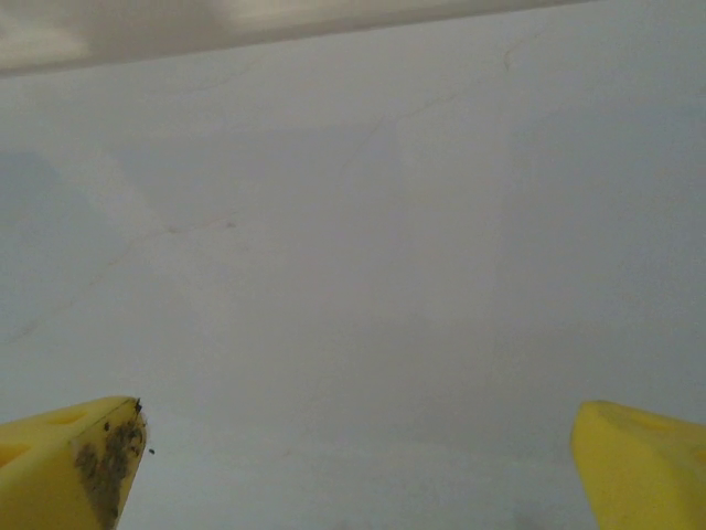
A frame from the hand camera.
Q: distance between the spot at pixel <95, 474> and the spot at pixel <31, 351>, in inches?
8.1 inches.
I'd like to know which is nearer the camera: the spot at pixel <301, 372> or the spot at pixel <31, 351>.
The spot at pixel <301, 372>.
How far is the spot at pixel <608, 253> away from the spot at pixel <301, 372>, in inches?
6.0 inches.
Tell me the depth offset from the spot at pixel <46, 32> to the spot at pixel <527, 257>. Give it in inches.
-10.2 inches.
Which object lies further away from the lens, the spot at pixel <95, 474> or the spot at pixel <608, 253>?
The spot at pixel <608, 253>.
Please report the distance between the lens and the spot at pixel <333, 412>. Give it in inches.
7.2 inches.
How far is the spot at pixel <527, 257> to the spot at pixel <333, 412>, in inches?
4.6 inches.
